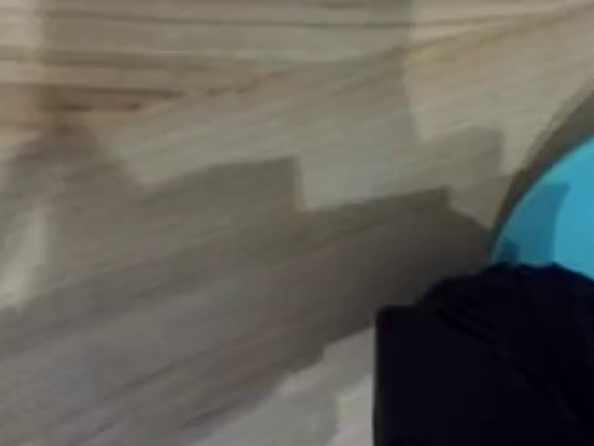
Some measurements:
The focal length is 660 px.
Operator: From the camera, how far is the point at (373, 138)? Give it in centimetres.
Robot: roughly 15.9 centimetres
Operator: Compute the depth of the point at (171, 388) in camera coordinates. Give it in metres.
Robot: roughly 0.164 metres
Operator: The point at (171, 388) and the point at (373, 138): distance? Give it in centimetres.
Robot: roughly 7.8 centimetres
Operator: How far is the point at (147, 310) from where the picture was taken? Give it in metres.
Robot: roughly 0.151 metres
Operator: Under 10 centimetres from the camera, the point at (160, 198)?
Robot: no
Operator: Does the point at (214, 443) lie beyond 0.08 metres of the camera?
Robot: yes
